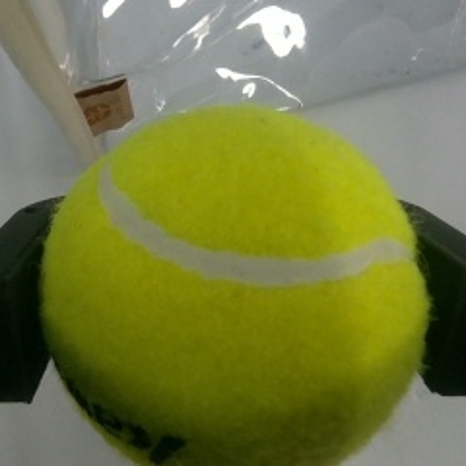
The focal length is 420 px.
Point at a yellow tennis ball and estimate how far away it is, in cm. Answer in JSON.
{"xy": [235, 303], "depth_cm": 6.0}
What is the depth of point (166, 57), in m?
0.189
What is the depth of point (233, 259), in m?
0.061
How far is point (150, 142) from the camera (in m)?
0.075
